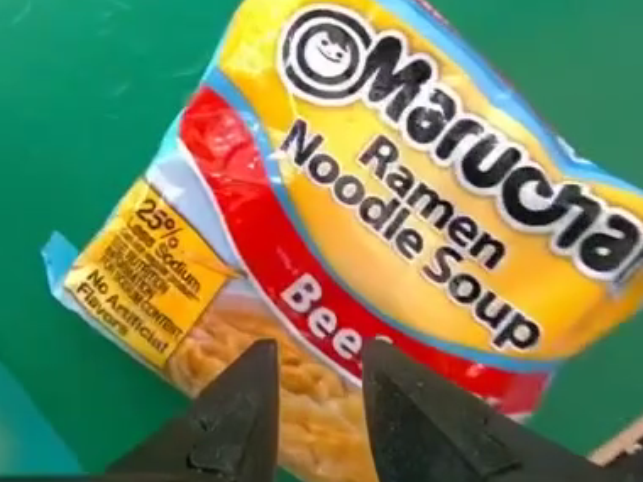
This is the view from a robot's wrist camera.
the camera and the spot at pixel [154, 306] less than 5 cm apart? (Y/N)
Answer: N.
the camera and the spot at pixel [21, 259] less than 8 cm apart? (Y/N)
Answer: N.
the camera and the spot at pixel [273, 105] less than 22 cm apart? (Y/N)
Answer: Y.
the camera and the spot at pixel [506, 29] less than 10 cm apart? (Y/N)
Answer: N.
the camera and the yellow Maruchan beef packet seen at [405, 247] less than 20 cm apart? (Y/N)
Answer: Y.
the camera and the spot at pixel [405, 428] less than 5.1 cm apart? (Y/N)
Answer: N.
